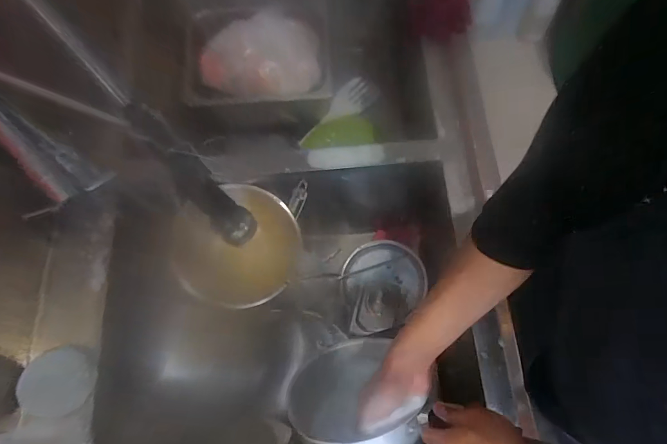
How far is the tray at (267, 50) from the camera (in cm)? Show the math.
Endpoints: (186, 58), (327, 52)
Real size ~ 31.5 cm
Size in the image = sqrt((327 - 186)**2 + (58 - 52)**2) = 141 px
Focal length ~ 390 px
Distance from the camera = focal length * real size / size in the image = 390 * 31.5 / 141 = 87.1 cm
